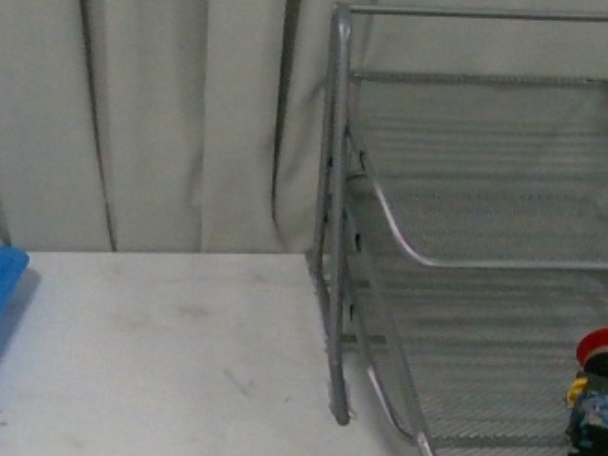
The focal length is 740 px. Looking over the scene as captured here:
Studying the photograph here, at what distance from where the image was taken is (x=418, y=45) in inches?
25.74

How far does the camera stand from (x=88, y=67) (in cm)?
63.9

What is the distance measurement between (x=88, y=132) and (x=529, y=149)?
1.276 feet

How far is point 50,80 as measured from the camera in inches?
24.71

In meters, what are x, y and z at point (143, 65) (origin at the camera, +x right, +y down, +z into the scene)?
(-0.137, -0.136, 0.638)

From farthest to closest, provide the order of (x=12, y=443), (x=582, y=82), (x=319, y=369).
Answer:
(x=582, y=82), (x=319, y=369), (x=12, y=443)

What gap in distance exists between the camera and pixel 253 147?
0.664 metres

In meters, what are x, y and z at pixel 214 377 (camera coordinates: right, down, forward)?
(-0.068, 0.113, 0.551)

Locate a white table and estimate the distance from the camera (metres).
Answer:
(182,406), 0.514 metres

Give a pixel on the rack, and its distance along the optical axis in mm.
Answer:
(532, 167), 691 mm

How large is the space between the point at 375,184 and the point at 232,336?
10.10 inches

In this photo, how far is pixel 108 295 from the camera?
2.205 ft

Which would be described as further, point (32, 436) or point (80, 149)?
point (80, 149)

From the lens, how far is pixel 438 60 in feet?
2.165

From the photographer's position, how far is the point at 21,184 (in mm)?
666

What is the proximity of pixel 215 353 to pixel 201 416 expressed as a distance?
0.273ft

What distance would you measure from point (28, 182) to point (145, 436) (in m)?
0.297

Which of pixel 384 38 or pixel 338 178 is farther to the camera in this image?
pixel 384 38

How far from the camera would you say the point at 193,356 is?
0.575 meters
